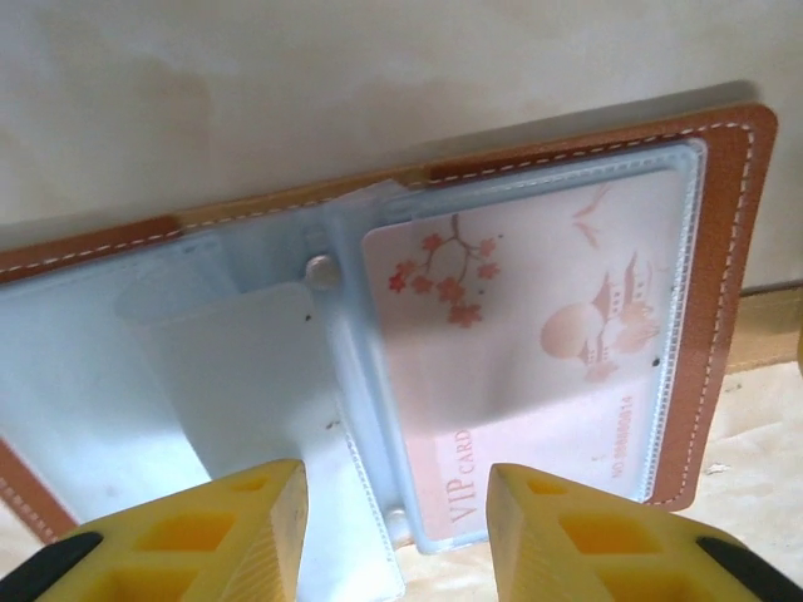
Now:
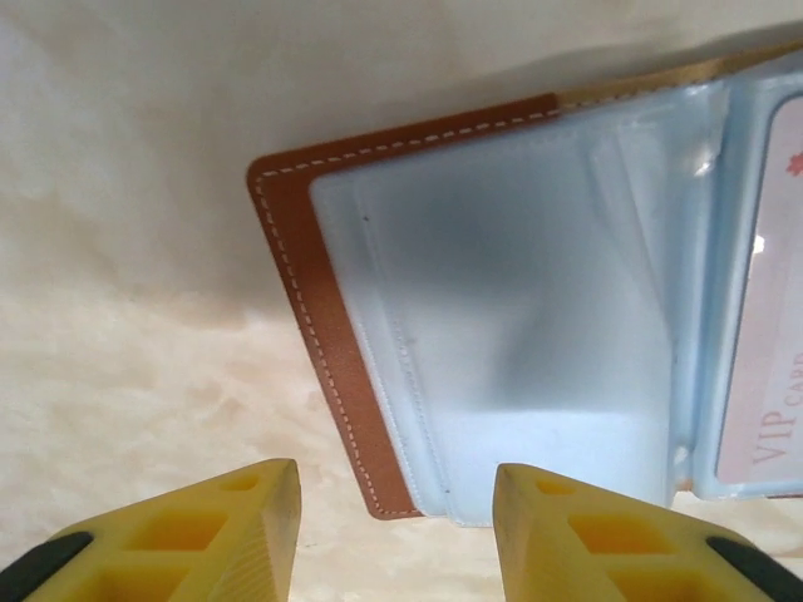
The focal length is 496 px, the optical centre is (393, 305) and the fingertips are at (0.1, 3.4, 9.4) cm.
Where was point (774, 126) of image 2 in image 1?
[364, 251]
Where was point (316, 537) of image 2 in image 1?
out of view
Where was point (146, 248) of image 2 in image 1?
out of view
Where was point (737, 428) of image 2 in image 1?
[429, 494]
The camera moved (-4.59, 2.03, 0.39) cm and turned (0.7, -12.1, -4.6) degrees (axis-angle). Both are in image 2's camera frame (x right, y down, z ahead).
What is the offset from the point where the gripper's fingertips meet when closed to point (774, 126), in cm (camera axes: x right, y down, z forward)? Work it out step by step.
Match in image 1: (364, 251)
Lens distortion: small
Without the rotation = (364, 251) rotated by (-0.7, 12.1, 4.6) degrees = (473, 259)
Parallax in x = 473 - 774 = -301 px
Pixels from centre = 473 - 393 = 80 px
Depth = (focal length * move right - pixels from centre * move ahead) / parallax = (496 * (-4.59) - 80 * 0.39) / (-301) = (-2276.64 - 31.2) / (-301) = -2307.84 / (-301) = 7.7 cm
Right of the camera = (x - centre x) * depth / focal length = (774 - 393) * 7.7 / 496 = 5.9 cm
Down from the camera = (y - centre y) * depth / focal length = (126 - 305) * 7.7 / 496 = -2.8 cm
Offset = (right, down, depth) - fingertips = (5.9, -2.8, 7.7) - (0.1, 3.4, 9.4) = (5.8, -6.2, -1.7) cm
Between the fingers? no
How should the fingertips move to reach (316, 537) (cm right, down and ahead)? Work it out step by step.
Match in image 1: out of view, so can't triangulate
Depth by eye ≈ 16.6 cm
Right of the camera = (x - centre x) * depth / focal length = (316 - 393) * 16.6 / 496 = -2.6 cm
Down from the camera = (y - centre y) * depth / focal length = (537 - 305) * 16.6 / 496 = 7.8 cm
Offset = (right, down, depth) - fingertips = (-2.6, 7.8, 16.6) - (0.1, 3.4, 9.4) = (-2.7, 4.4, 7.2) cm
Between the fingers? no
